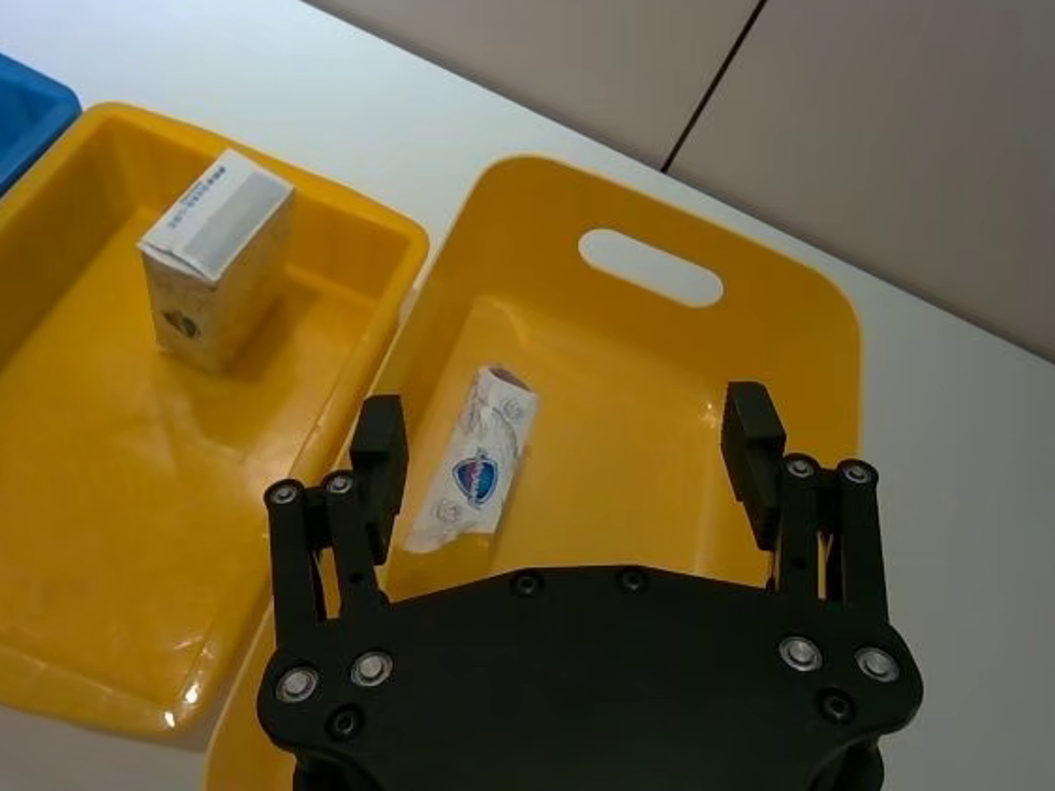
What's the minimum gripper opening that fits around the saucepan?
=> I can't spot any saucepan.
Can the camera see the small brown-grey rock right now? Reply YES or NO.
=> NO.
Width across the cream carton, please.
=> Roughly 5.1 cm.
